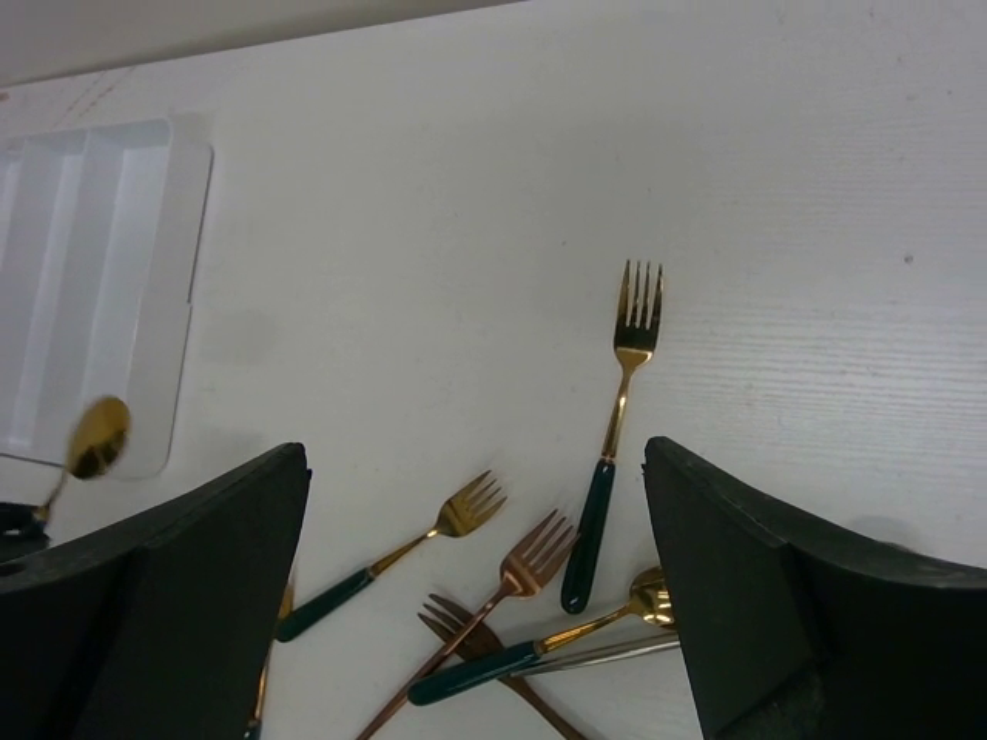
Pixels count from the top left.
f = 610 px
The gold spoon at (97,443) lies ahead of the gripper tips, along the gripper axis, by 9.0 centimeters.
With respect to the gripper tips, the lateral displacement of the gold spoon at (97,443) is 19.7 centimeters left.
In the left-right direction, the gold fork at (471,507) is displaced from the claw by 0.9 centimeters left.
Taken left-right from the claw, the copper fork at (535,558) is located 2.7 centimeters right.
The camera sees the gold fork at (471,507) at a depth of 35.7 centimeters.
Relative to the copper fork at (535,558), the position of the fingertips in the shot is higher.
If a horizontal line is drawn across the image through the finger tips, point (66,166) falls above it.
